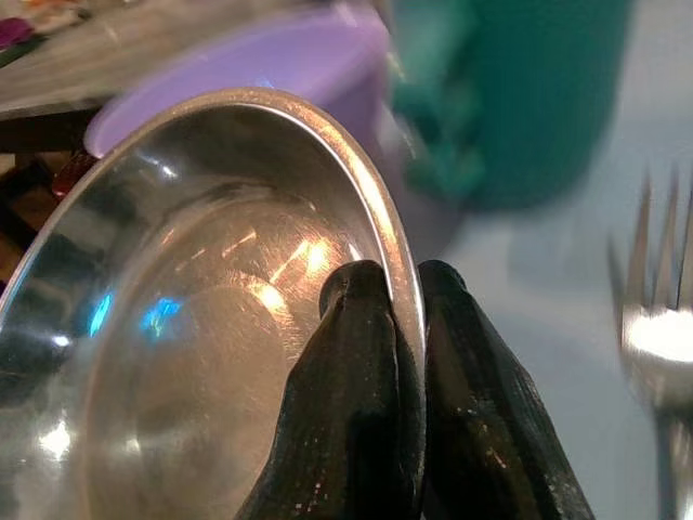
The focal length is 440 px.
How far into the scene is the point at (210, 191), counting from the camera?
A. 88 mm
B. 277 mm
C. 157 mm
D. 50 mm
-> C. 157 mm
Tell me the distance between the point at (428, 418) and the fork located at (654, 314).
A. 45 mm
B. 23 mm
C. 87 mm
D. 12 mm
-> C. 87 mm
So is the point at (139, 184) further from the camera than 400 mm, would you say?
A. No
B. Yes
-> A. No
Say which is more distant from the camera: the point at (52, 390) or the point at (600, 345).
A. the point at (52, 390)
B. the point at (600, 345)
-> A. the point at (52, 390)
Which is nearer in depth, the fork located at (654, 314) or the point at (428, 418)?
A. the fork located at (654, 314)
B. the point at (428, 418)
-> B. the point at (428, 418)
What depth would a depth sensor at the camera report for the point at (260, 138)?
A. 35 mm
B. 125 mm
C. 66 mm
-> B. 125 mm
